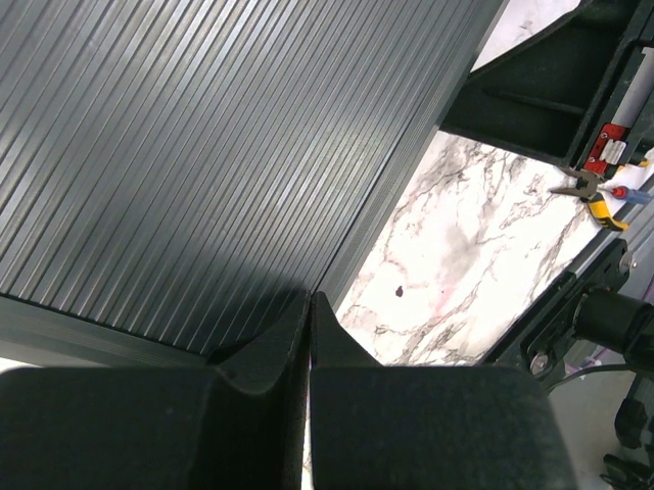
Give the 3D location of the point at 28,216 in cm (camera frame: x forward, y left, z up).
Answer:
(10.6, 8.1, 0.9)

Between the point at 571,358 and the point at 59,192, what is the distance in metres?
0.57

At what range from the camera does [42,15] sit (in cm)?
9.4

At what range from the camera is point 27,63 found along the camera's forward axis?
96mm

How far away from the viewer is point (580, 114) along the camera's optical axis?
17.0 cm

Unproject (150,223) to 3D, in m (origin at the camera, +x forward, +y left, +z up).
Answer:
(0.120, 0.054, 0.008)

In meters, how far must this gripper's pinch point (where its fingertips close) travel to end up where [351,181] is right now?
0.05

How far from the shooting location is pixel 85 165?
109 mm

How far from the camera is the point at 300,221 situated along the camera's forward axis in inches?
5.66

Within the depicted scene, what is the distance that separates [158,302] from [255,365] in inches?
2.41

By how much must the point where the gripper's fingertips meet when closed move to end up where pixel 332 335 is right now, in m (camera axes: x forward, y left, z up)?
(-0.049, -0.007, -0.003)

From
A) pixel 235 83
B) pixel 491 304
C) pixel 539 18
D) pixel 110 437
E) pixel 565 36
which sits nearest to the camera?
pixel 110 437

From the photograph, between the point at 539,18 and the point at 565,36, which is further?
the point at 539,18

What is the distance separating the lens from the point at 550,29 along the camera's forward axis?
17.2 centimetres

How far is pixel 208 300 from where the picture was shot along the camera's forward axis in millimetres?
135

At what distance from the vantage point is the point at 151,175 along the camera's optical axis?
11.7cm

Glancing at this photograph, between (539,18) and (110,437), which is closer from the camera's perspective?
(110,437)

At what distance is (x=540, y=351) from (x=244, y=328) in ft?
1.34

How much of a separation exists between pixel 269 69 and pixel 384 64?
0.142 feet

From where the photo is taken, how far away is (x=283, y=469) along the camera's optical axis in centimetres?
6.8

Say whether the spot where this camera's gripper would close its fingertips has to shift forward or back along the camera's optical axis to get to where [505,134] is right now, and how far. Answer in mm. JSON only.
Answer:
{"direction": "forward", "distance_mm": 43}

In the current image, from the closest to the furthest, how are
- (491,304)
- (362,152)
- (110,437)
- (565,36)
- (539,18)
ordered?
(110,437)
(362,152)
(565,36)
(539,18)
(491,304)

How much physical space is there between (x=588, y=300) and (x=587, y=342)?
9.8 centimetres

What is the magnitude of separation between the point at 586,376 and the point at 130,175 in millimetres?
607

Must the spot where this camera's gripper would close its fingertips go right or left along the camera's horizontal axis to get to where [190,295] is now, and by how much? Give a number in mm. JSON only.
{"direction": "left", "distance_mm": 39}

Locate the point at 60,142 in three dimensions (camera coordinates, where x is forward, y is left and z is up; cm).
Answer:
(10.5, 7.1, 2.8)
